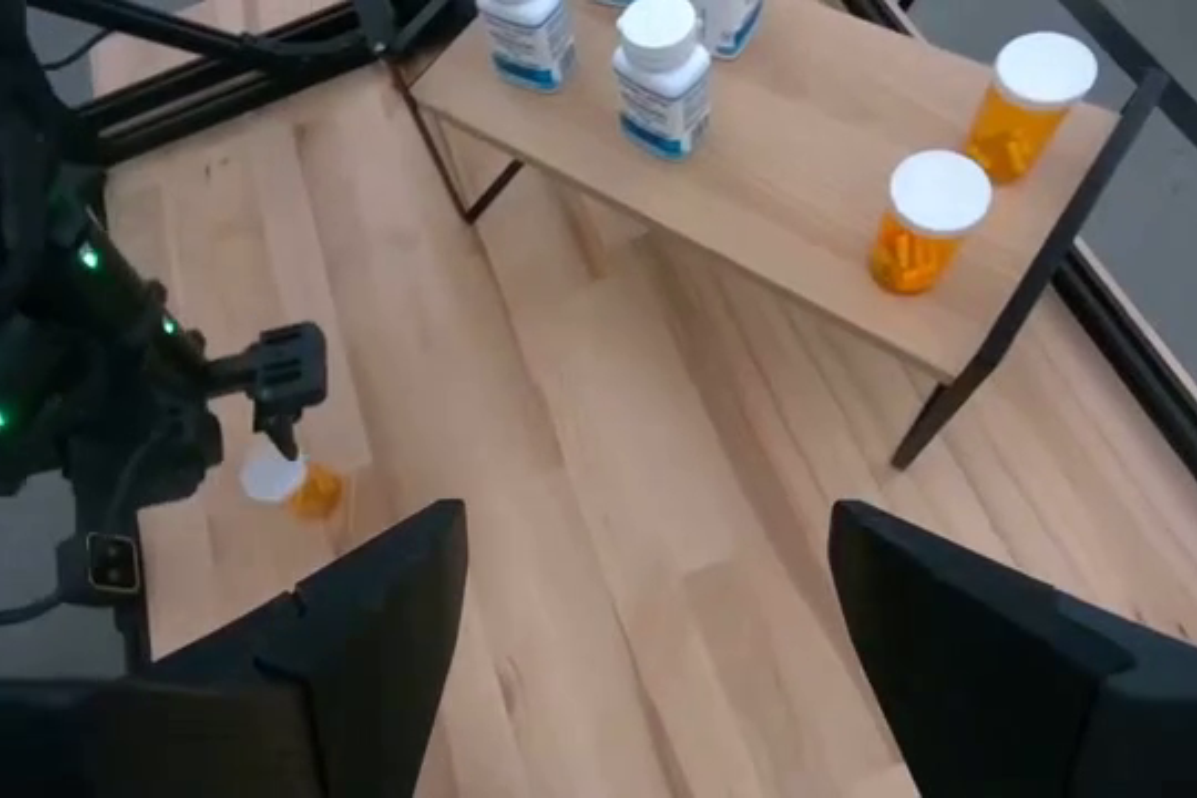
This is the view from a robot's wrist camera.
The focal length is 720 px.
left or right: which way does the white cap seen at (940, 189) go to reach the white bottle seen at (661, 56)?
left
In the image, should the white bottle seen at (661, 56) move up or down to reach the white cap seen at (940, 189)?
down
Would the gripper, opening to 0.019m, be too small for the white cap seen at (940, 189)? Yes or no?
Yes
